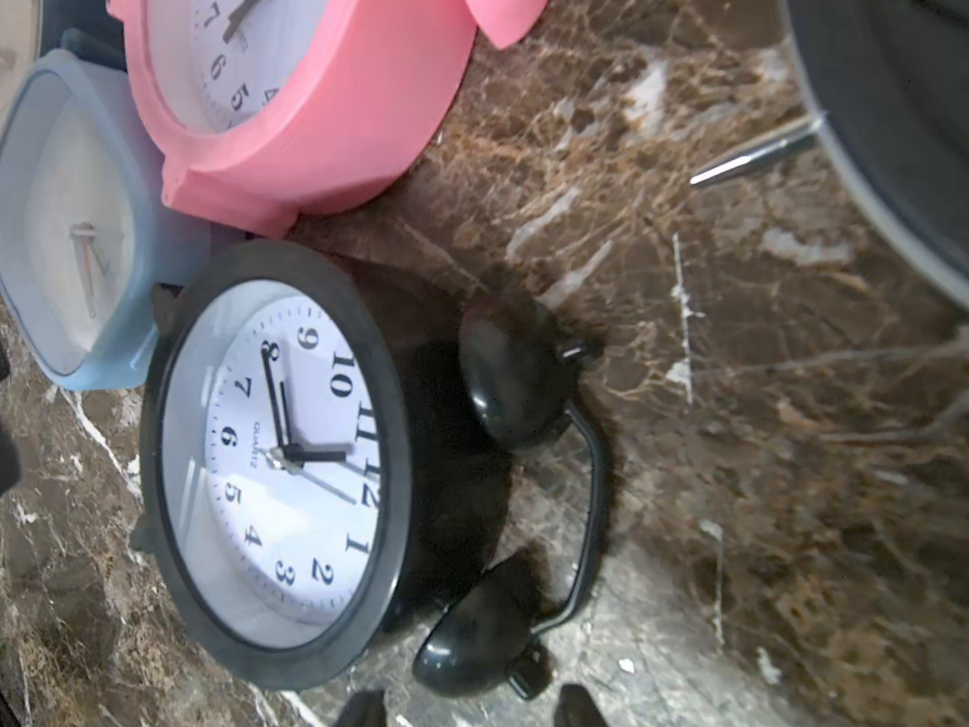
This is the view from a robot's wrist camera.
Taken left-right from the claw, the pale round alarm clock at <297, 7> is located 47mm to the left.
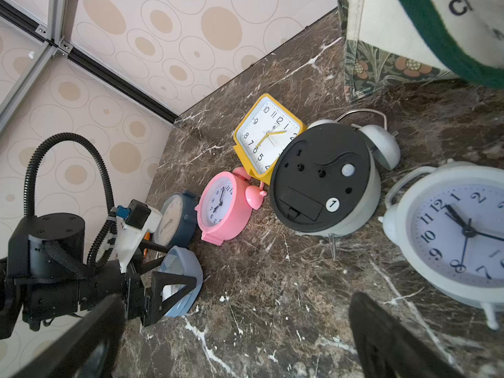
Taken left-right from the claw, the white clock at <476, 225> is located 166mm to the right.
